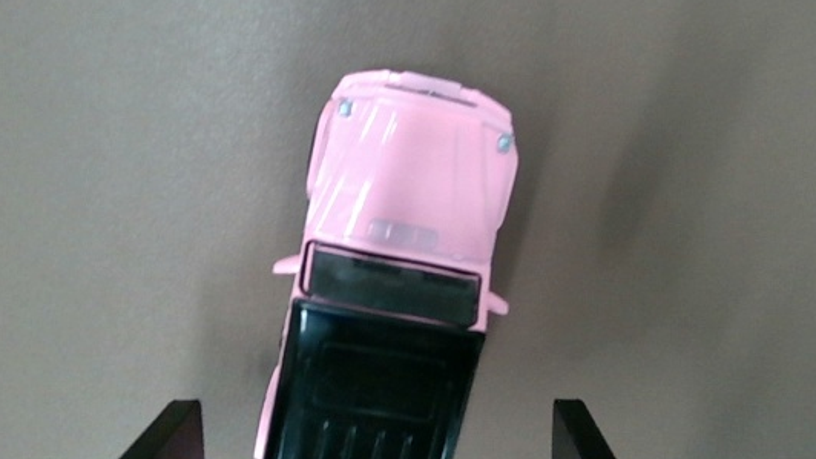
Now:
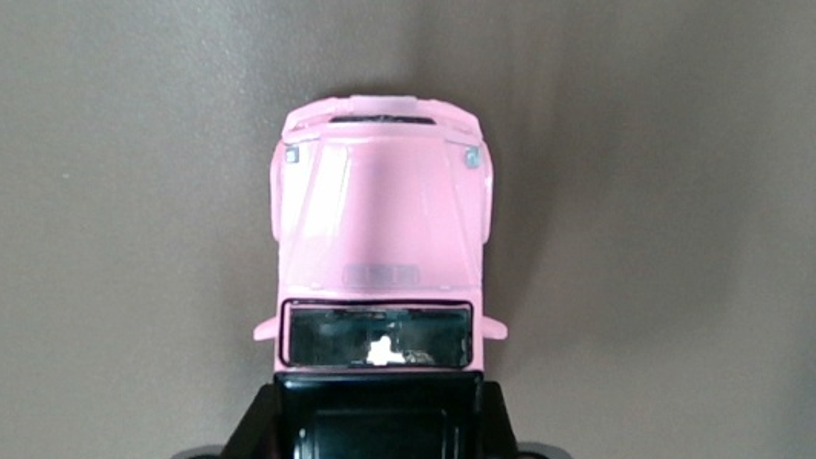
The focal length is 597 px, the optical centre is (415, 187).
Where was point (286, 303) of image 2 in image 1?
moved
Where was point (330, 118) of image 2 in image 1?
moved
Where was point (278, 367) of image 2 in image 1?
moved
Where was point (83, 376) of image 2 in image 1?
out of view
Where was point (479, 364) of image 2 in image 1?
moved
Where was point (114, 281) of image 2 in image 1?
out of view
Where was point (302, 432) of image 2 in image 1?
moved
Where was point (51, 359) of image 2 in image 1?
out of view
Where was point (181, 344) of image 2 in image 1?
out of view
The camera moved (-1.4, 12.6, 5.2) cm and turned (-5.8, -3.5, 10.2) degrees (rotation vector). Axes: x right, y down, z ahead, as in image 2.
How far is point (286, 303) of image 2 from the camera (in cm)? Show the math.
Match in image 1: it moved, so can't triangulate
Estimated depth ≈ 13.0 cm
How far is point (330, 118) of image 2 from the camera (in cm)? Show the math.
Match in image 1: it moved, so can't triangulate
Estimated depth ≈ 13.7 cm
